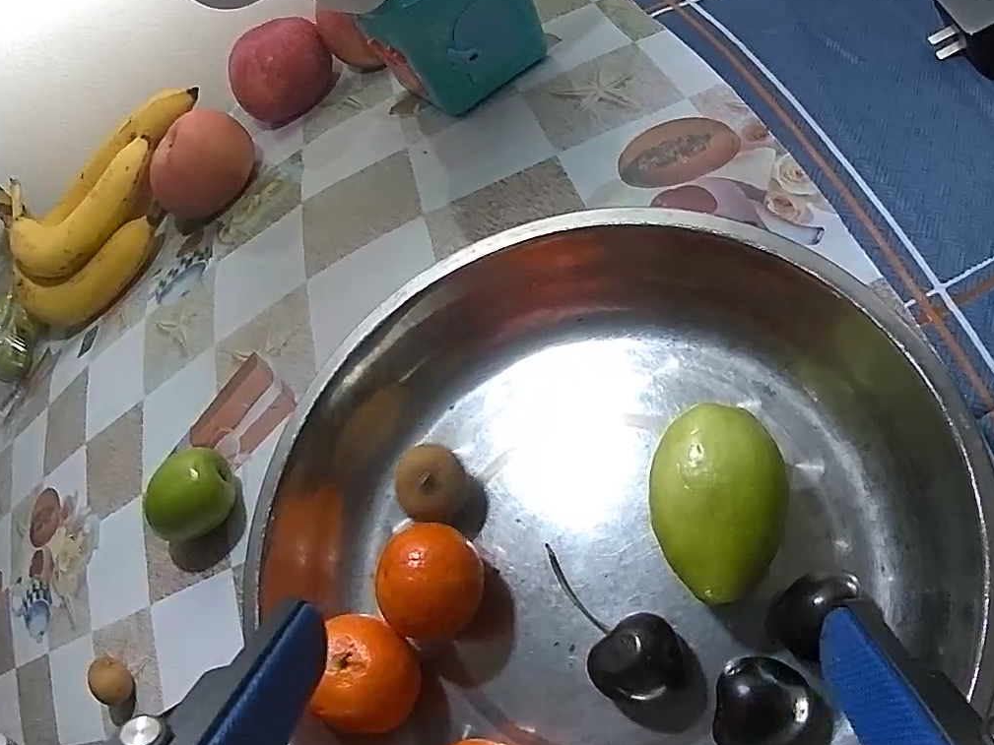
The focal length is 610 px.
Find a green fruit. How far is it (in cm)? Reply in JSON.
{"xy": [717, 473], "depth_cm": 15.0}
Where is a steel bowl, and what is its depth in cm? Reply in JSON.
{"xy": [548, 354], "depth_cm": 21.5}
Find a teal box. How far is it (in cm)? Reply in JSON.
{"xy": [460, 30], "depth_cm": 23.7}
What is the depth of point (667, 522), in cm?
15.6
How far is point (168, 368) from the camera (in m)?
0.286
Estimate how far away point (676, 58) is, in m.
0.254
